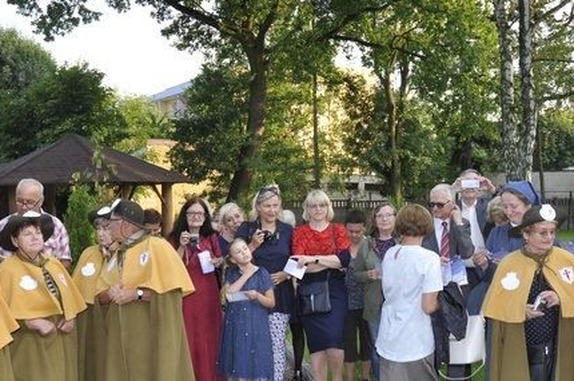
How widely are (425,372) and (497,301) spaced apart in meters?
0.72

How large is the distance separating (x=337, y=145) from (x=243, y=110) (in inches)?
442

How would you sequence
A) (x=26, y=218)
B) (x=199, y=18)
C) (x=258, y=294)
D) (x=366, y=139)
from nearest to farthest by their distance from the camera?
(x=26, y=218), (x=258, y=294), (x=199, y=18), (x=366, y=139)

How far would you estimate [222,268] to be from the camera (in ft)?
25.6

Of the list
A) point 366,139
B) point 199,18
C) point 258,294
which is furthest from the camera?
point 366,139

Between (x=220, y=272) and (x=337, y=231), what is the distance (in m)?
1.34

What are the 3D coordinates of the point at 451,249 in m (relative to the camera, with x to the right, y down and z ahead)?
(1.58, 0.56, 7.07)

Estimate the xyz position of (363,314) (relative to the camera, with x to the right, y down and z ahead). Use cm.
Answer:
(76, 123, 731)

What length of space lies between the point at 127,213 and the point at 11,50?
139 ft

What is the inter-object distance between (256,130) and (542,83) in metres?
11.2

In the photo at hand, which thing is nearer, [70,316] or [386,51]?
[70,316]

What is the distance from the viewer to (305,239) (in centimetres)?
733

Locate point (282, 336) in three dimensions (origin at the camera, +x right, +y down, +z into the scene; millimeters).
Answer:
(-45, 1478, 7561)

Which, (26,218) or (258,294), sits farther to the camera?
(258,294)

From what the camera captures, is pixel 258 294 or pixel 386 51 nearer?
pixel 258 294

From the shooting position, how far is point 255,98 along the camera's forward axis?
24371 mm

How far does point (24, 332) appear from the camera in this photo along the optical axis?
17.7 feet

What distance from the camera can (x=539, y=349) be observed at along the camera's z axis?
5.14 m

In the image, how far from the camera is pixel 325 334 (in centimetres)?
716

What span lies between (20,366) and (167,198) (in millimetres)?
16032

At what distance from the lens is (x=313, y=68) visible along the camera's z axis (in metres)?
24.9

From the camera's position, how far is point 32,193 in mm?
6417

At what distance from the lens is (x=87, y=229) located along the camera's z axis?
25.8 feet
